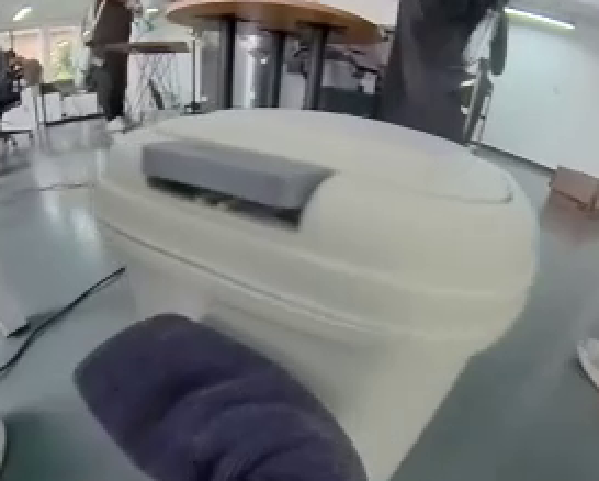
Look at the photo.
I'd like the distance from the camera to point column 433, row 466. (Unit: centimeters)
39.1 centimeters
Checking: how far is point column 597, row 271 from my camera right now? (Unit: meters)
1.229 meters
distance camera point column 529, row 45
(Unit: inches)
165.8 inches
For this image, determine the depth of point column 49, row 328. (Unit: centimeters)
58.7 centimeters
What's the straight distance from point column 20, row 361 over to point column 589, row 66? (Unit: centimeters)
633.7 centimeters
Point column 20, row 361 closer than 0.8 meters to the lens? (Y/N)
Y
